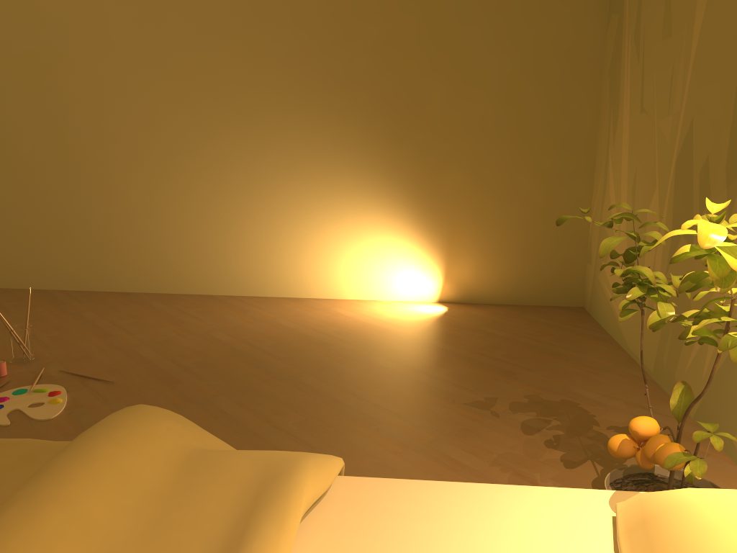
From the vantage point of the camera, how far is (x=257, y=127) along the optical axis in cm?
384

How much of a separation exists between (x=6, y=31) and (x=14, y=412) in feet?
8.68

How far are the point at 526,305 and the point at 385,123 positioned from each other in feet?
4.58

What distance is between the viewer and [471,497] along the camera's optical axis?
1098 mm

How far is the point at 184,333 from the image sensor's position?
3.27m

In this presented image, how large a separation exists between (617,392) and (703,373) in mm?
393

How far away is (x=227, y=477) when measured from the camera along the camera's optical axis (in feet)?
3.55

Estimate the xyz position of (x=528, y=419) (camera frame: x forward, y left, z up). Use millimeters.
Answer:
(2314, -581, -518)

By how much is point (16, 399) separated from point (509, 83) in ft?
9.65

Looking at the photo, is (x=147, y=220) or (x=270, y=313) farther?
(x=147, y=220)

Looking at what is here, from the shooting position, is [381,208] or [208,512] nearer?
[208,512]

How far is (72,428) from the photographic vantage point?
2.19m

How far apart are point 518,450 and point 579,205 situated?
211cm

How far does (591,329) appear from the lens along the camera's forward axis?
3.44 meters

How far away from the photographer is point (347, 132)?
380 cm

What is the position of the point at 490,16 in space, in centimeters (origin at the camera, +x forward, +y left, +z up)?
(360, -69, 147)

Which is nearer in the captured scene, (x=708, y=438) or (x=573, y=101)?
(x=708, y=438)

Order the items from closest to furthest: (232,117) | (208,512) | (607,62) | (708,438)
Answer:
1. (208,512)
2. (708,438)
3. (607,62)
4. (232,117)

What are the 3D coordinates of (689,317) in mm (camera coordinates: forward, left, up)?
(1177, -593, -75)

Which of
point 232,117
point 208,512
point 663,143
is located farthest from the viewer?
point 232,117

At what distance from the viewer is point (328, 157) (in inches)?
151

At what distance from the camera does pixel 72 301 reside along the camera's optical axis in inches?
153

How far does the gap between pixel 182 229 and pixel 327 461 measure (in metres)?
3.16
